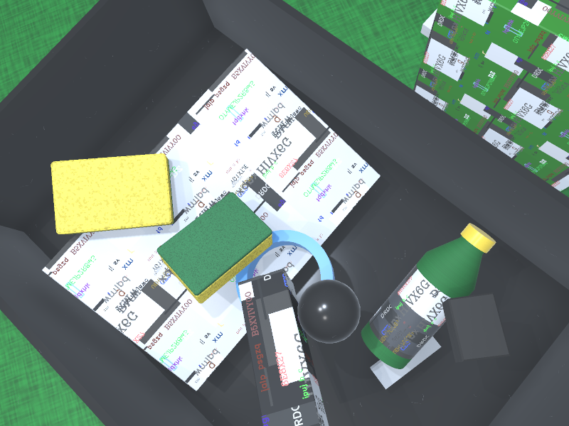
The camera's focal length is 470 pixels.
The photo places the sponge @ (112, 193) at a depth of 460 mm.
As the crow flies, the bottle @ (425, 297) to pixel (30, 174) is 477 mm.
The bottle @ (425, 297) lies at roughly 453 mm from the camera.
